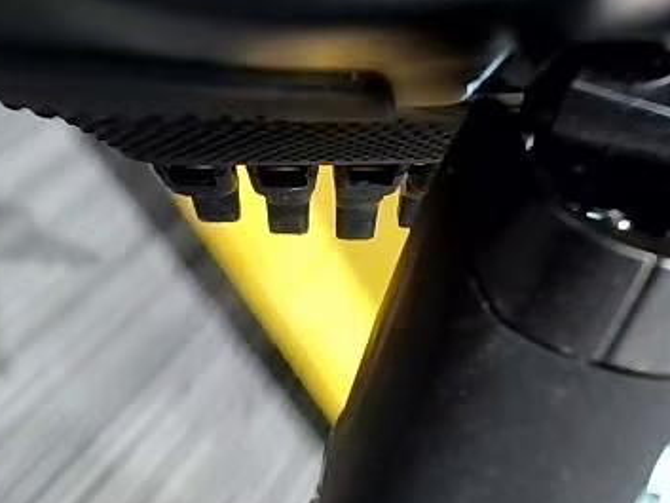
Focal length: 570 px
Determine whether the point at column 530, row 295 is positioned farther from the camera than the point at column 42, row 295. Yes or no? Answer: No
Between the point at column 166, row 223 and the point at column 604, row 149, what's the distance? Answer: Around 733 mm
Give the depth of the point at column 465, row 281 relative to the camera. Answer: Around 62 mm
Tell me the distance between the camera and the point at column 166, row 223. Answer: Around 749 mm
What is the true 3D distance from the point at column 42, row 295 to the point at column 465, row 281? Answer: Around 672 mm
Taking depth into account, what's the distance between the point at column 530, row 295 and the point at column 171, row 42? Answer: Around 43 mm
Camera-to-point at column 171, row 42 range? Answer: Around 54 mm
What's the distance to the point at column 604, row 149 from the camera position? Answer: Around 59 mm
